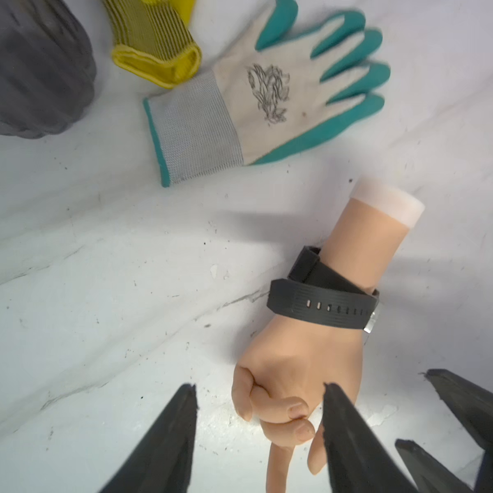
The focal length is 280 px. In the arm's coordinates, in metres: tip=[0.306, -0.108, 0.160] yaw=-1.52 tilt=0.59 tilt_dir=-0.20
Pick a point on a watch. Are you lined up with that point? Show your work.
Watch: at (317, 296)
Spot straight below the gripper: (235, 324)
Gap right in the picture: about 0.045 m
Gap up in the picture: about 0.027 m
Picture right, in the arm's axes = (cos(yaw), sin(yaw)) = (cos(-1.52), sin(-1.52)) = (0.051, -0.999)
Picture up, in the arm's axes = (-sin(yaw), cos(yaw)) = (0.999, 0.051)
Move = gap right * picture right + gap up * picture up = 0.045 * (0.051, -0.999) + 0.027 * (0.999, 0.051) = (0.029, -0.044) m
Target = tip + move = (0.306, -0.108) + (0.029, -0.044) = (0.335, -0.152) m
Length of the move = sqrt(0.029^2 + (-0.044)^2) = 0.053 m
Lined up (within 0.02 m)? 0.053 >= 0.02, so no
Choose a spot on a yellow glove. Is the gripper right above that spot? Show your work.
Yellow glove: at (155, 48)
Spot straight below the gripper: (235, 324)
Gap right in the picture: about -0.065 m
Gap up in the picture: about 0.202 m
Picture right, in the arm's axes = (cos(yaw), sin(yaw)) = (cos(-1.52), sin(-1.52)) = (0.051, -0.999)
Picture up, in the arm's axes = (-sin(yaw), cos(yaw)) = (0.999, 0.051)
Move = gap right * picture right + gap up * picture up = -0.065 * (0.051, -0.999) + 0.202 * (0.999, 0.051) = (0.198, 0.075) m
Target = tip + move = (0.306, -0.108) + (0.198, 0.075) = (0.504, -0.033) m
Length of the move = sqrt(0.198^2 + 0.075^2) = 0.212 m
Lined up (within 0.02 m)? 0.212 >= 0.02, so no
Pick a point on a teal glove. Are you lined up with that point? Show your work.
Teal glove: at (284, 93)
Spot straight below the gripper: (235, 324)
Gap right in the picture: about 0.038 m
Gap up in the picture: about 0.183 m
Picture right, in the arm's axes = (cos(yaw), sin(yaw)) = (cos(-1.52), sin(-1.52)) = (0.051, -0.999)
Picture up, in the arm's axes = (-sin(yaw), cos(yaw)) = (0.999, 0.051)
Move = gap right * picture right + gap up * picture up = 0.038 * (0.051, -0.999) + 0.183 * (0.999, 0.051) = (0.185, -0.029) m
Target = tip + move = (0.306, -0.108) + (0.185, -0.029) = (0.491, -0.137) m
Length of the move = sqrt(0.185^2 + (-0.029)^2) = 0.187 m
Lined up (within 0.02 m)? 0.187 >= 0.02, so no
